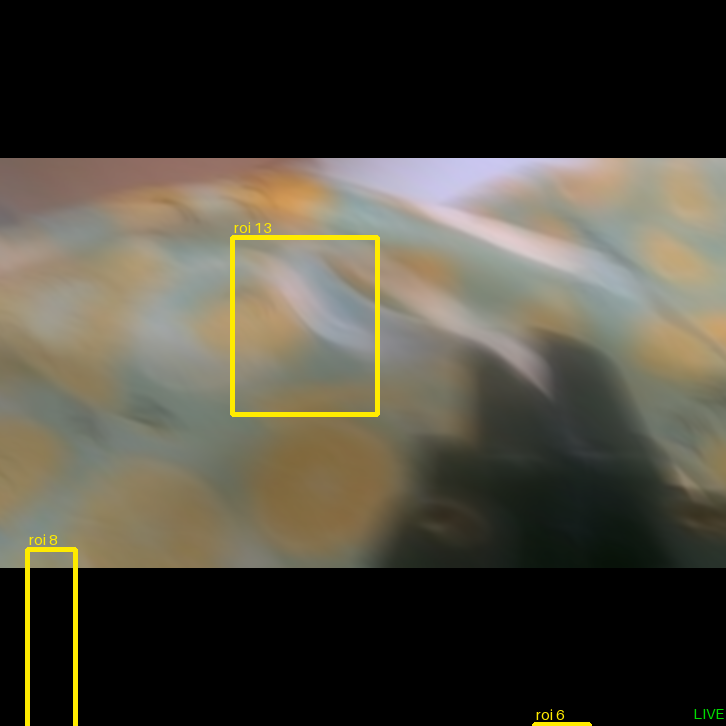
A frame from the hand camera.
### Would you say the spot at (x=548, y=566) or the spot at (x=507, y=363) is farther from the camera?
It's the spot at (x=507, y=363).

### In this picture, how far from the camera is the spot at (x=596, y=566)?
Maybe 7.6 cm.

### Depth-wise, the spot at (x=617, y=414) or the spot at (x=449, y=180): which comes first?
Closer: the spot at (x=617, y=414)

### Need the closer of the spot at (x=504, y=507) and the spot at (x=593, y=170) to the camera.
The spot at (x=504, y=507).

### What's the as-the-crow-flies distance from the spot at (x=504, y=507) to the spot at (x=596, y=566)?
approx 1.1 cm

